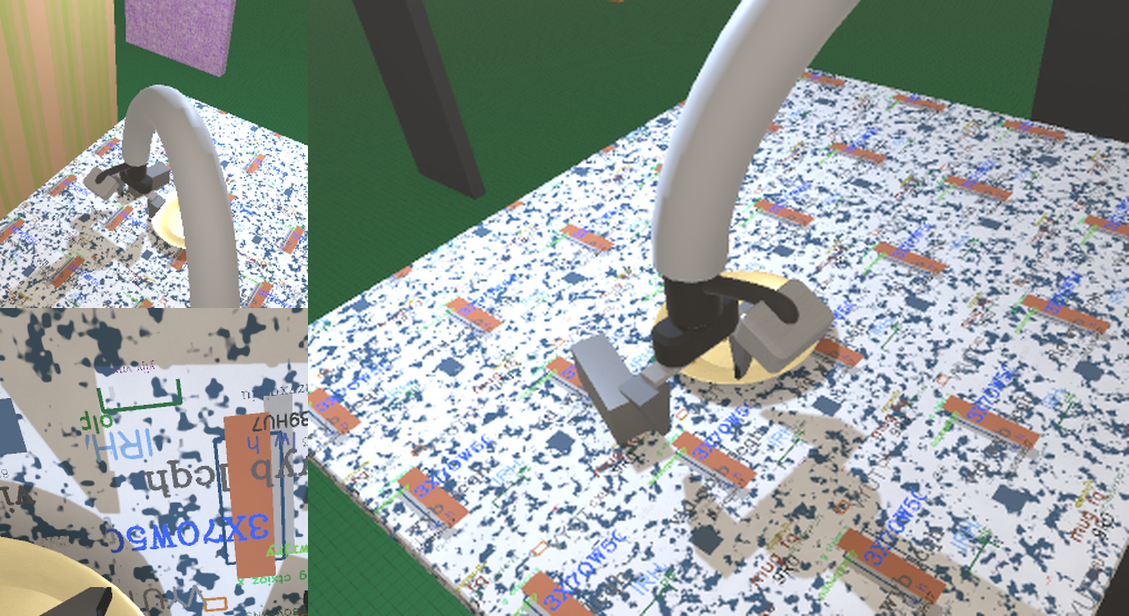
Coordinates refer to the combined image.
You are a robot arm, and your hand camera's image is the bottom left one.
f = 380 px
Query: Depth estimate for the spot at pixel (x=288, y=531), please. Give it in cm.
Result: 16.5 centimetres
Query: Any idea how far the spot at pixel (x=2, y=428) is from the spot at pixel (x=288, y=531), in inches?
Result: 5.1 inches
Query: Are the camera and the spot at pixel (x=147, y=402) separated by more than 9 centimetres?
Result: Yes
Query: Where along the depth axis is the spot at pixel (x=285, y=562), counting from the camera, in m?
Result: 0.170 metres
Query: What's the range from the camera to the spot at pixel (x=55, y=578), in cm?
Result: 17.2 centimetres
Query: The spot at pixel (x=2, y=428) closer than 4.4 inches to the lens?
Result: No
